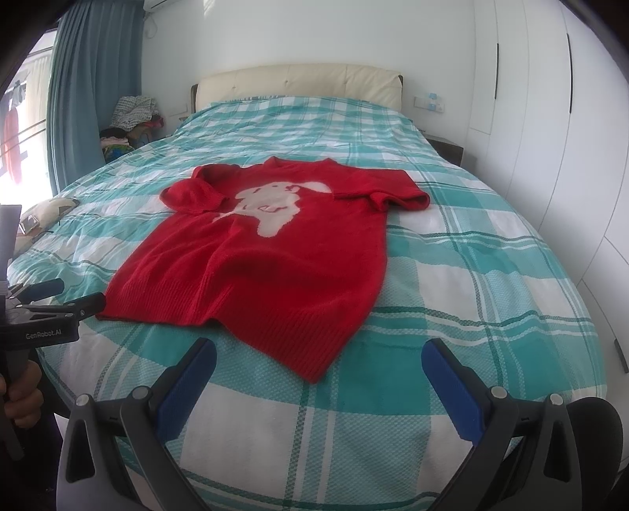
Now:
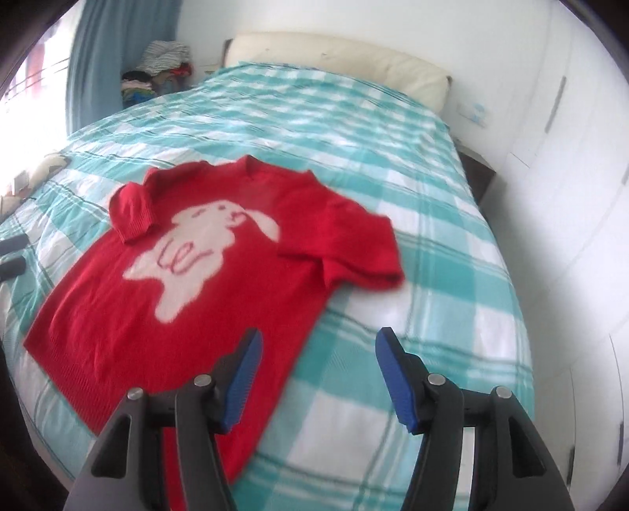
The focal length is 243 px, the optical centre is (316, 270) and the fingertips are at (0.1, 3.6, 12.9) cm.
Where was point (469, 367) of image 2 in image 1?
[501, 244]
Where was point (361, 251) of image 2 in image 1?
[394, 187]
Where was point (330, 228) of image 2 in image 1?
[366, 179]
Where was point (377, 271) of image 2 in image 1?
[410, 195]
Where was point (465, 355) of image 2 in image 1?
[494, 236]
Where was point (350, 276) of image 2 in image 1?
[394, 199]
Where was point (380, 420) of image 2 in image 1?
[466, 274]
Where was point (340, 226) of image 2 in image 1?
[373, 177]
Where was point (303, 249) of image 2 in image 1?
[354, 192]
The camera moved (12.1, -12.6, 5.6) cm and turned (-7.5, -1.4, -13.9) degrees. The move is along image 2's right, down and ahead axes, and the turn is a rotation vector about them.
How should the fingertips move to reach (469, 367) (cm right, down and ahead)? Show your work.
Same point in image 1: (501, 244)
Lens distortion: too large to triangulate
Depth ~ 23.3 cm
Right of the camera ~ 18.3 cm
Down from the camera ~ 11.7 cm
From the fingertips = (right, down, depth) - fingertips = (18.3, 11.7, 23.3) - (0.1, 3.6, 12.9) = (18.2, 8.1, 10.4) cm
Would the fingertips close on that exact spot? no
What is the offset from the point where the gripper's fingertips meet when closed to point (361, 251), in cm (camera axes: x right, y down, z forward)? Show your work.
Same point in image 1: (394, 187)
Lens distortion: too large to triangulate
Depth ~ 30.0 cm
Right of the camera ~ 5.7 cm
Down from the camera ~ -2.4 cm
From the fingertips = (right, down, depth) - fingertips = (5.7, -2.4, 30.0) - (0.1, 3.6, 12.9) = (5.6, -6.0, 17.1) cm
Would the fingertips close on that exact spot? no
